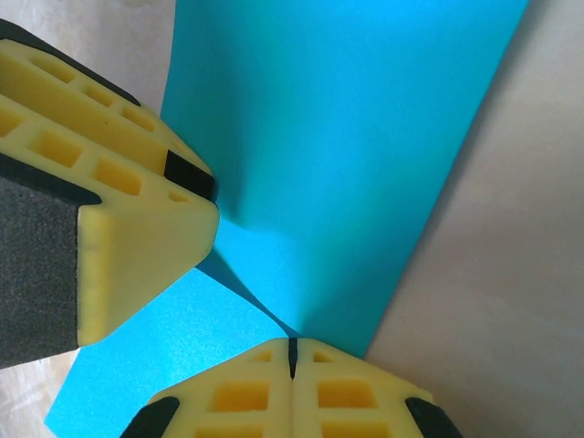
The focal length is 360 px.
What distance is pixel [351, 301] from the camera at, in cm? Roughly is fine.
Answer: 9 cm
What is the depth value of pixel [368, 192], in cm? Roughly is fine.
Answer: 8 cm
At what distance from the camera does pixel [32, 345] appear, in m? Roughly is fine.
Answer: 0.07 m
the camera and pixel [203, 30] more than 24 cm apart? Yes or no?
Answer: no
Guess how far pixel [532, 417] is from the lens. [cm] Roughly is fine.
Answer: 7 cm
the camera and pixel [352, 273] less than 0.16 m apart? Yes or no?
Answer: yes
